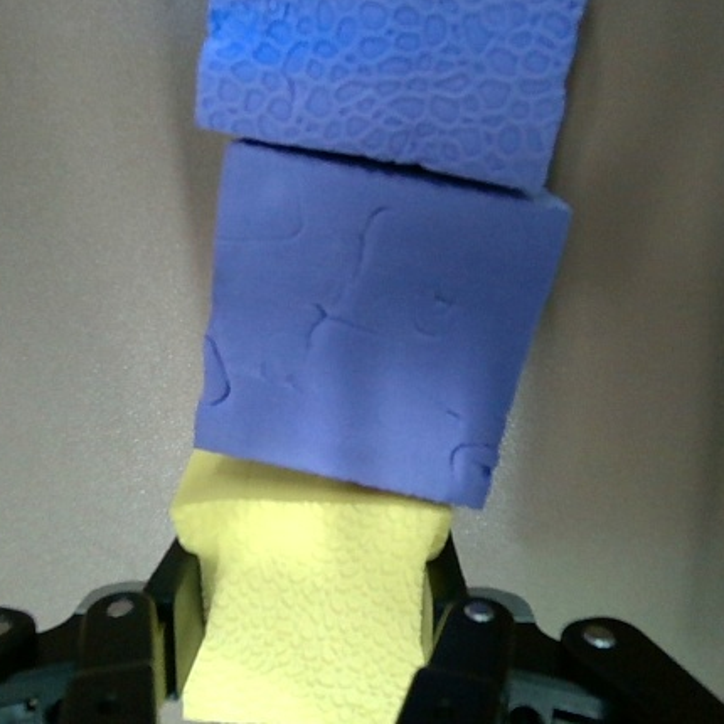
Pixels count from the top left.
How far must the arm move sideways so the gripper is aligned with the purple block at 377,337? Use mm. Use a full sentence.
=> For the fingers to line up with the purple block at 377,337, the hand should shift 14mm right.
